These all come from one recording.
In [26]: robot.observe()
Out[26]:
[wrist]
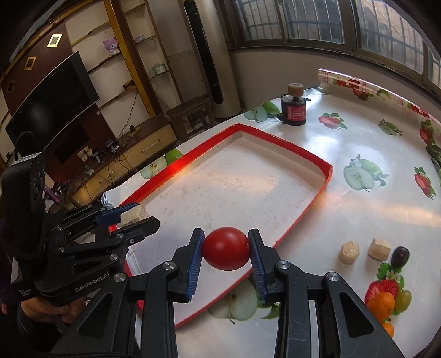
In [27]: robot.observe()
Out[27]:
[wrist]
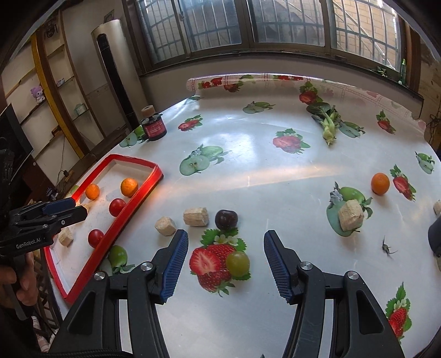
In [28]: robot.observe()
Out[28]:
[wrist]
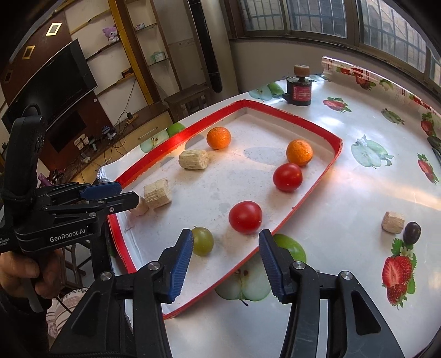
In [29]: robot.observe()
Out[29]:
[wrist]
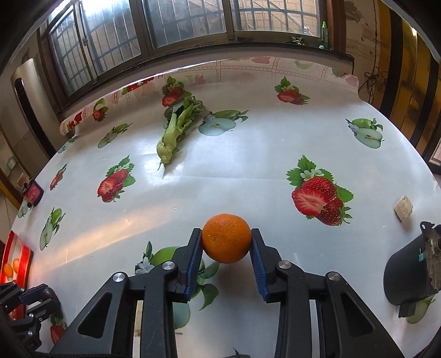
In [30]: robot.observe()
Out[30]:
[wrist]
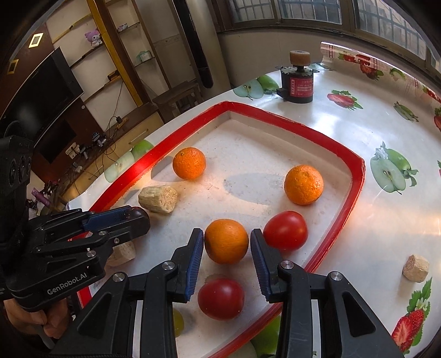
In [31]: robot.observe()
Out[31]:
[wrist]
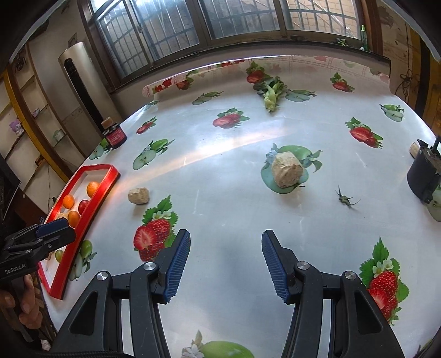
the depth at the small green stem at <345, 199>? 15.8cm.
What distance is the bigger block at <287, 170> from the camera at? About 16.9cm from the camera.
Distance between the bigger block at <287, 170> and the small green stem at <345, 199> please They're about 7.9cm apart.
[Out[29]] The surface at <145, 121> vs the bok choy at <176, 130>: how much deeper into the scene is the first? by 9.6cm
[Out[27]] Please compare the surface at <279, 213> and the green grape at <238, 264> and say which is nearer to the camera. That would be the green grape at <238, 264>.
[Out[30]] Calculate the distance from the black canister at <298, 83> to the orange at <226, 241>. About 25.7cm, straight-line.
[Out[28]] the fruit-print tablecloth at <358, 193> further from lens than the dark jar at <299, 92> no
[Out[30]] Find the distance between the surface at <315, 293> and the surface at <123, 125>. About 188.8cm, straight-line.
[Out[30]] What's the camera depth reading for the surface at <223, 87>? Roughly 167.4cm from the viewpoint.
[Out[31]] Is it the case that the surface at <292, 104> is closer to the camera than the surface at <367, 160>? no
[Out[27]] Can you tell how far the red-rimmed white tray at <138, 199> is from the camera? 25.2cm.
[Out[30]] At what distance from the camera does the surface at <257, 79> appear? I'd say 26.9cm.
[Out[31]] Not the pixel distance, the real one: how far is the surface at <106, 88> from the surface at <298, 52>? Just about 205.4cm.
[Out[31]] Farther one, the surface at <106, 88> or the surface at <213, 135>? It's the surface at <106, 88>.
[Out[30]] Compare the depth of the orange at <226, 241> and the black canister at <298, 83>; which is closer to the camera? The orange.
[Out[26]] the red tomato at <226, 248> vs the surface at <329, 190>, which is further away The surface at <329, 190> is more distant.
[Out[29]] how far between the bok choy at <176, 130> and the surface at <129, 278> Roughly 20.7cm in a straight line.
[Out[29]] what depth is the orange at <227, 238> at That's 10.3cm.
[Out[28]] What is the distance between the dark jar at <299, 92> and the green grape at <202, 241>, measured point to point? Just about 33.7cm.
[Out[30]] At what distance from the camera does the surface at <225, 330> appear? 9.7cm.
